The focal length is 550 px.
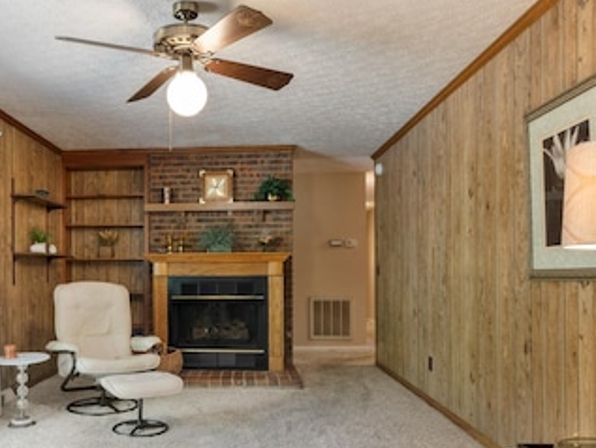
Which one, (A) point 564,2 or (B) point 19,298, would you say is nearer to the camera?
(A) point 564,2

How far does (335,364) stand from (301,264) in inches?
63.1

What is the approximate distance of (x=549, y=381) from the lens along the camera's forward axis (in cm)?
287

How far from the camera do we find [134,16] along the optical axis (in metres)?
2.83

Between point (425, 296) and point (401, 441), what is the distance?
158 centimetres

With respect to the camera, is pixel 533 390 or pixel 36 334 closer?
pixel 533 390

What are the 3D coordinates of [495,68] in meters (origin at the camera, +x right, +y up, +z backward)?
(1.10, 0.87, -3.57)

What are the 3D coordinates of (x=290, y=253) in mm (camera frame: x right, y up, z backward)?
(-109, -326, -5871)

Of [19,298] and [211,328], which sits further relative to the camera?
[211,328]

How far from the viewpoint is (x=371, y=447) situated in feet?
10.9

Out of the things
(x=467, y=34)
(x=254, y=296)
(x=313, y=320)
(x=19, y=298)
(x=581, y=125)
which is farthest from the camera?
(x=313, y=320)

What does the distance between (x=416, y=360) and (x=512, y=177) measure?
217cm

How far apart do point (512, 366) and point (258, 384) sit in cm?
240

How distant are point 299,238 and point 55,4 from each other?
520 cm

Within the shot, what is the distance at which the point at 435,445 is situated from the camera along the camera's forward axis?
342cm

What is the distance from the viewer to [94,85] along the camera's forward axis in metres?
3.79

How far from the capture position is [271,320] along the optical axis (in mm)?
5639

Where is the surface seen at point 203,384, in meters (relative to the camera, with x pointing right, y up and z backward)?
(-0.89, -1.51, -4.95)

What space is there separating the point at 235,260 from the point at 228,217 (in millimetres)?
586

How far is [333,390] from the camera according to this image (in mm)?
4914

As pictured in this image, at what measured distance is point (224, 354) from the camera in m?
5.59

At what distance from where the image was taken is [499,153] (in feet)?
11.4

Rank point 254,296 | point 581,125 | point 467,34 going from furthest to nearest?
point 254,296 → point 467,34 → point 581,125
